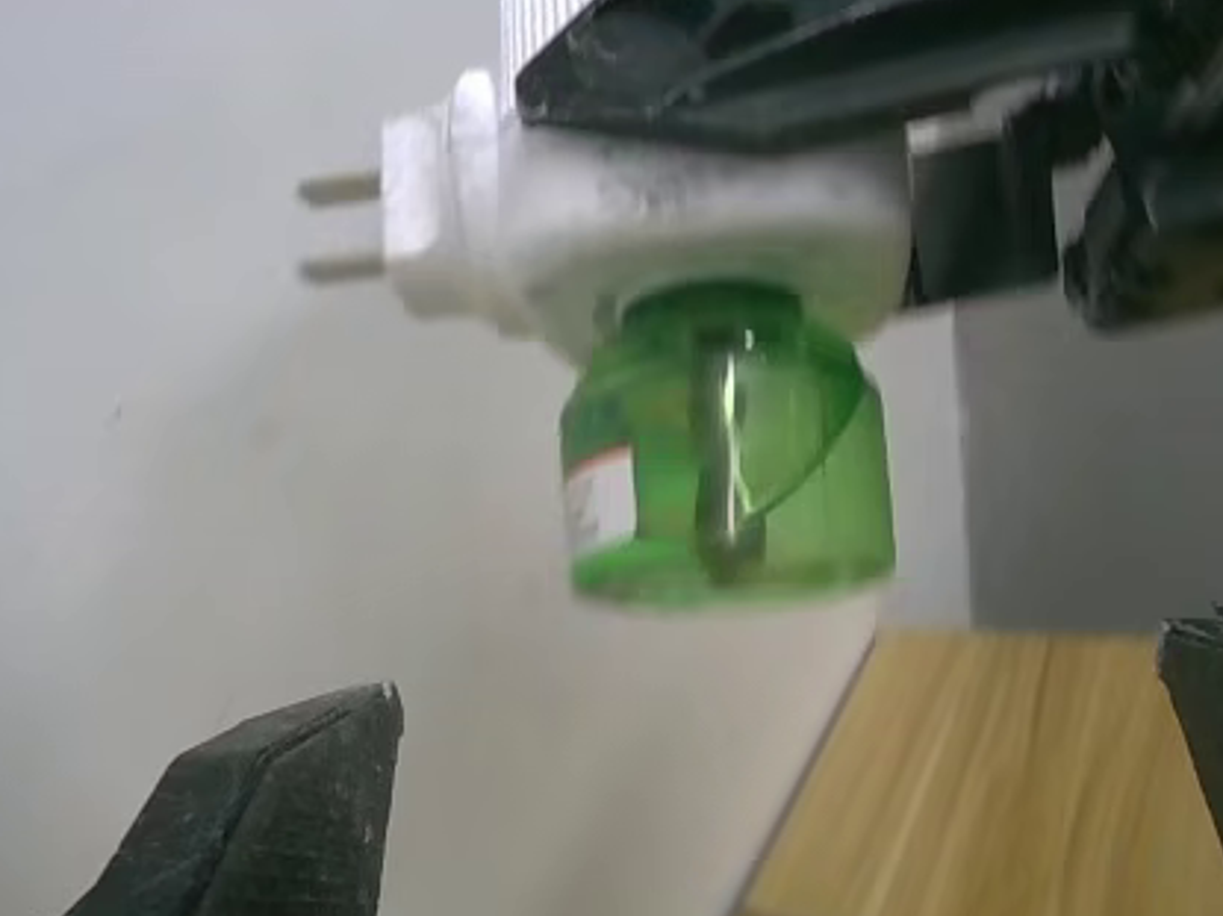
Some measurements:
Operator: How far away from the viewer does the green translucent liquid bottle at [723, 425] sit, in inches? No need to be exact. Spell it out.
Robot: Five inches
